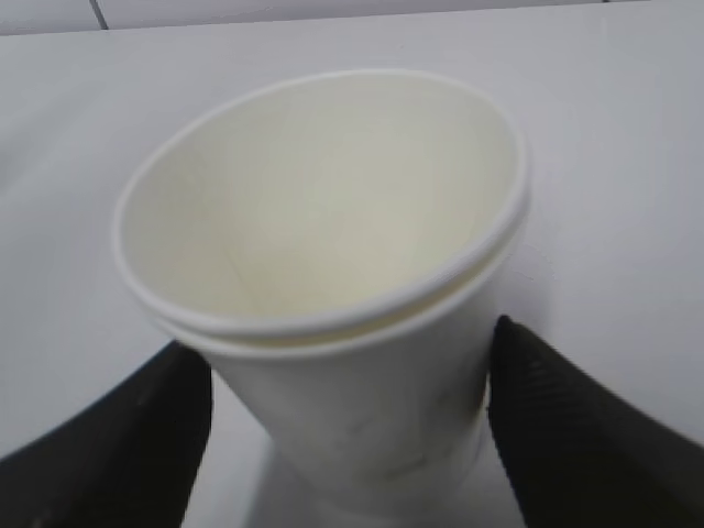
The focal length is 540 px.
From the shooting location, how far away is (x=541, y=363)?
98 mm

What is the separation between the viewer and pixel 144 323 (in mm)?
194

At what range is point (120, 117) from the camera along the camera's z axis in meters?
0.334

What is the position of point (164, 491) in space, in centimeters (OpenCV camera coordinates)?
(-3.3, 4.3, 9.4)

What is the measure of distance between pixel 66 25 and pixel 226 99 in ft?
0.900

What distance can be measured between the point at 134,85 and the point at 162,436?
33.1 cm

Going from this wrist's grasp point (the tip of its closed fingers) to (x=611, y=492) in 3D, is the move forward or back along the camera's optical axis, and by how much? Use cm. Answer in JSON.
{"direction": "back", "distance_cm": 5.1}

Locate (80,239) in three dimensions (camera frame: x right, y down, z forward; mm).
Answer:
(-122, -2, 242)

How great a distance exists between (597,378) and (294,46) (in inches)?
11.84

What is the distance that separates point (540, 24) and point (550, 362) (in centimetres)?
28.3

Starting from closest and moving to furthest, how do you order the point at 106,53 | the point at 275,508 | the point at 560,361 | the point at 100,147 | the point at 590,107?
the point at 560,361 → the point at 275,508 → the point at 590,107 → the point at 100,147 → the point at 106,53

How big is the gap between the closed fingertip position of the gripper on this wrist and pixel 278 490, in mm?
46

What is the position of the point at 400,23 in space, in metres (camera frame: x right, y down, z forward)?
(0.032, -0.150, 0.368)

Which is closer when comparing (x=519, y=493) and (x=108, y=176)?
(x=519, y=493)

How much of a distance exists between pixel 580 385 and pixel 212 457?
10.3 centimetres

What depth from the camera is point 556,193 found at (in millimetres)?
207

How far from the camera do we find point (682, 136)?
0.717 ft

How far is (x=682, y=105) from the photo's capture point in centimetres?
23.6

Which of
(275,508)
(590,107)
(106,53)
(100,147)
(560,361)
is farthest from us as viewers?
(106,53)

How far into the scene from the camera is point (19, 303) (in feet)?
0.710

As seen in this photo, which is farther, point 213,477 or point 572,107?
point 572,107

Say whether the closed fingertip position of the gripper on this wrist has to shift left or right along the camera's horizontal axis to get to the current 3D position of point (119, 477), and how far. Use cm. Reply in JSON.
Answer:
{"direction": "left", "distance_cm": 3.2}

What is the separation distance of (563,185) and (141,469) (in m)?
0.179

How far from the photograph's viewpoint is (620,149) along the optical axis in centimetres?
22.0

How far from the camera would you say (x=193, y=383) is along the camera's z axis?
4.21 inches

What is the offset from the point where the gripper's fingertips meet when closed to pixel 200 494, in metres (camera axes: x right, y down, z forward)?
(-0.039, 0.040, 0.021)
